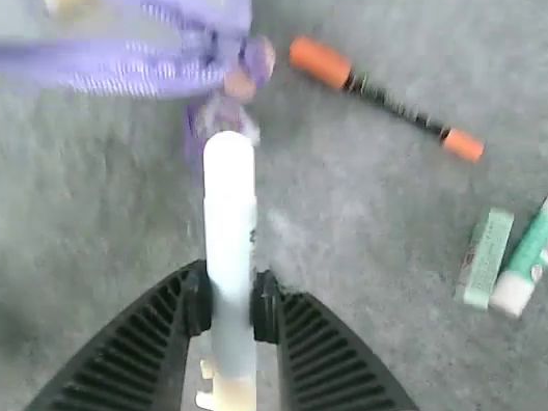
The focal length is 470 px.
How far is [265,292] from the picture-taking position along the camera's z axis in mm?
124

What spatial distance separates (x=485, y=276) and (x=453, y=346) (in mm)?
49

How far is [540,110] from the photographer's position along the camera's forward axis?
0.326 meters

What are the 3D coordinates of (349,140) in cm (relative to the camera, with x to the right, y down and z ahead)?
(5.0, -4.3, 31.3)

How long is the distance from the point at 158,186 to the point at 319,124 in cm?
11.3

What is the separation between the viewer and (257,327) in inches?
4.93

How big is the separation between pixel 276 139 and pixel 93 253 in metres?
0.137

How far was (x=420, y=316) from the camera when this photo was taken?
0.997 ft

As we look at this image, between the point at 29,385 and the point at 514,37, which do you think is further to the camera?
the point at 514,37

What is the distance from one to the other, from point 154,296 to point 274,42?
24.1cm

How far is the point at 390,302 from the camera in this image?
303 mm

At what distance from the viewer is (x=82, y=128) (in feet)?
0.980

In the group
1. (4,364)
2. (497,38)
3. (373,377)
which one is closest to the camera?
(373,377)

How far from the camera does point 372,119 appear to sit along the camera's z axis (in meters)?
0.315

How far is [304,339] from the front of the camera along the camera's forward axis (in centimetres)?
10.3

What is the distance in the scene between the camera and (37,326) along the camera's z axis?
0.933 ft

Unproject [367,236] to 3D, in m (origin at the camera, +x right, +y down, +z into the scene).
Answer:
(0.061, 0.020, 0.307)

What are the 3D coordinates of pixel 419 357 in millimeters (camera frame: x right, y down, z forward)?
(93, 97, 300)

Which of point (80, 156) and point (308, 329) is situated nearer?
point (308, 329)

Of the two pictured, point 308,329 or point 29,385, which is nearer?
point 308,329

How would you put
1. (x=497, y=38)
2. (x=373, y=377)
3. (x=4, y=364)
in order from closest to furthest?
(x=373, y=377)
(x=4, y=364)
(x=497, y=38)

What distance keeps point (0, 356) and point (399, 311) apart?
24.7 centimetres

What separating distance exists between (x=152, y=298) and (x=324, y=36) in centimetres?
25.3
